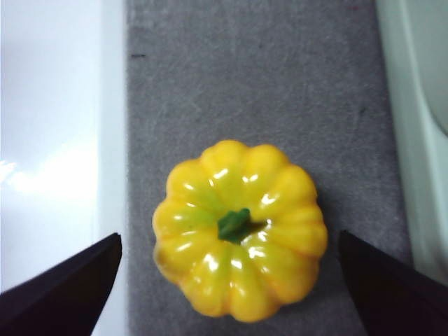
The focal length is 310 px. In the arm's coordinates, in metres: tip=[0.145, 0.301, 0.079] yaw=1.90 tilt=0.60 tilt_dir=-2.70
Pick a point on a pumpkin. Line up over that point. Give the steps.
Pumpkin: at (239, 269)
Spot straight below the gripper: (232, 242)
Gap right in the image ≈ 0.003 m
Gap up in the image ≈ -0.010 m
Image right, in the arm's axes = (cos(yaw), sin(yaw)) = (cos(1.90), sin(1.90)) = (-0.323, 0.946)
Image up, in the arm's axes = (-sin(yaw), cos(yaw)) = (-0.946, -0.323)
Move = gap right * image right + gap up * image up = 0.003 * (-0.323, 0.946) + (-0.010) * (-0.946, -0.323) = (0.008, 0.006) m
Goal = tip + move = (0.145, 0.301) + (0.008, 0.006) = (0.153, 0.307) m
Distance to move = sqrt(0.008^2 + 0.006^2) = 0.010 m
Lined up to begin with (within 0.02 m)? 0.010 < 0.02, so yes
